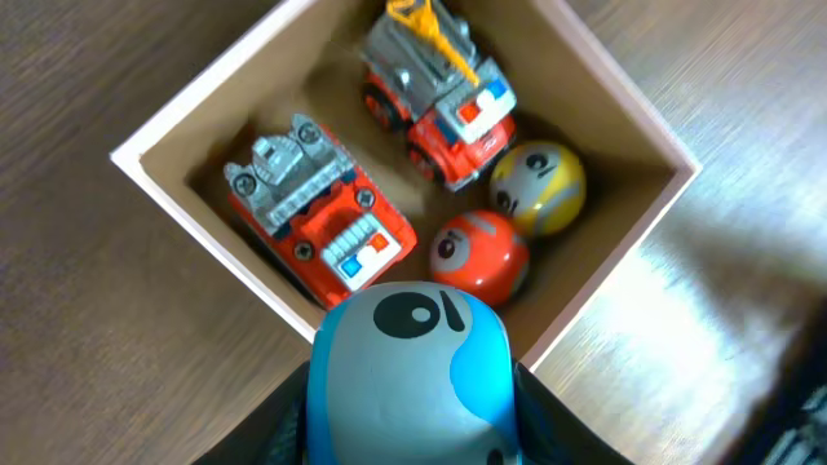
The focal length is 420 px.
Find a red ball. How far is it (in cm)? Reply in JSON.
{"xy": [478, 249], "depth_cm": 23.9}
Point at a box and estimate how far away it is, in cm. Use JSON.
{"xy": [291, 70], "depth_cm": 22.4}
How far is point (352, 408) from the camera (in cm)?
7.3
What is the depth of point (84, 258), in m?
0.247
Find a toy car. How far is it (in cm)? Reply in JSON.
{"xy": [308, 200], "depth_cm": 20.7}
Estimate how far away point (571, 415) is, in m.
0.067
